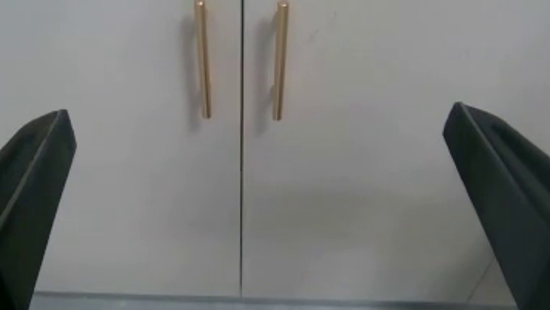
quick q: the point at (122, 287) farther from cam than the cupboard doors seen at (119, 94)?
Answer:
Yes
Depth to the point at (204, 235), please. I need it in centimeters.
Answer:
The range from the camera to the point at (204, 235) is 74.5 centimeters.
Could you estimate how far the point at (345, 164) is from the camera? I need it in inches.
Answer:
The distance between the lens and the point at (345, 164) is 25.3 inches.
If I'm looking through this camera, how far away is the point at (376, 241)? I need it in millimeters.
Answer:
The estimated depth of the point at (376, 241) from the camera is 762 millimeters.
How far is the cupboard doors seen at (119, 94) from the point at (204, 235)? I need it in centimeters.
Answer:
The distance from the cupboard doors seen at (119, 94) to the point at (204, 235) is 27.8 centimeters.
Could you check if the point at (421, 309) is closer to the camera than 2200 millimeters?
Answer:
Yes
